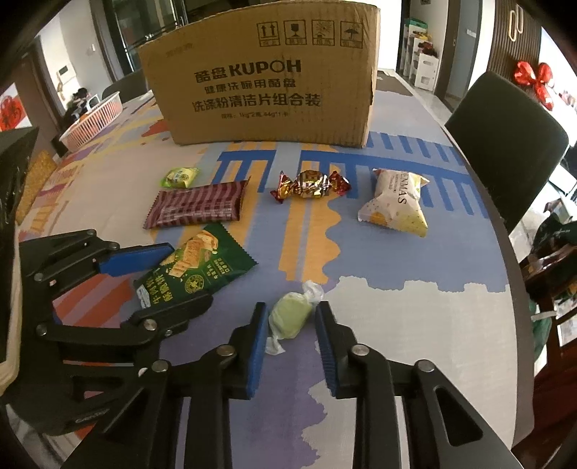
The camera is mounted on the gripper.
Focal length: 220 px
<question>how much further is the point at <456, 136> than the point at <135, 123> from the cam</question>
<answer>The point at <456, 136> is farther by 5.8 inches.</answer>
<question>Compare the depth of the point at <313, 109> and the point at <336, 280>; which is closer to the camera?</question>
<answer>The point at <336, 280> sits closer.</answer>
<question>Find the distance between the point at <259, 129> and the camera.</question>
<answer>About 8.1 inches from the camera.</answer>
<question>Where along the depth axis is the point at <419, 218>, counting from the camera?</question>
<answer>5.1 inches or so.</answer>
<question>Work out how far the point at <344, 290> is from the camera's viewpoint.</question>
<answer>Somewhere near 5.2 inches.</answer>
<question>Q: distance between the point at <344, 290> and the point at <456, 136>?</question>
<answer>Looks like 27.7 inches.</answer>
